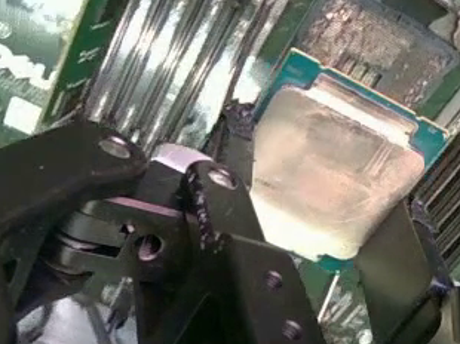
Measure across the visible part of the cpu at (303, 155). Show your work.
True size ≈ 4.1 cm
Endpoints: (254, 128), (393, 205)
Apparent size = sqrt((393 - 254)^2 + (205 - 128)^2) = 159 px
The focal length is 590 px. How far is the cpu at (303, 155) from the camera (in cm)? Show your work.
Depth = focal length * true size / apparent size = 590 * 4.1 / 159 = 15.2 cm
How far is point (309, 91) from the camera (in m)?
0.135
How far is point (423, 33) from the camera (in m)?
0.189
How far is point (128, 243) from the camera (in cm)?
10.4
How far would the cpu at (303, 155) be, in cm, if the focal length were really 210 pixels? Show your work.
Depth = focal length * true size / apparent size = 210 * 4.1 / 159 = 5.4 cm
